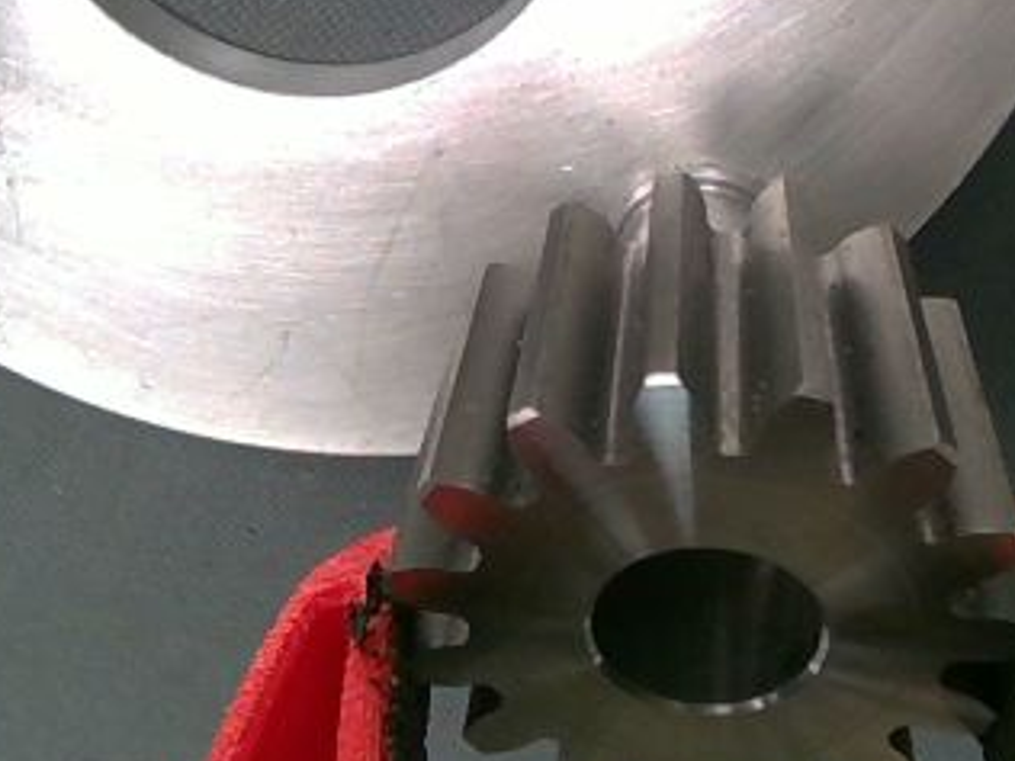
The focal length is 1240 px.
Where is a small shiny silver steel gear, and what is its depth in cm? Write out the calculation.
Location: (711, 534)
Opposite edges: (400, 598), (987, 417)
Size in the image = √((987 − 400)² + (598 − 417)²) = 614 px
Real size ≈ 4.0 cm
Distance from the camera = focal length × real size / size in the image = 1240 × 4.0 / 614 = 8.1 cm
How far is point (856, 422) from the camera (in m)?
0.076
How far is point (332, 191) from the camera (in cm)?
11.7
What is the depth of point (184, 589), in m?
0.156
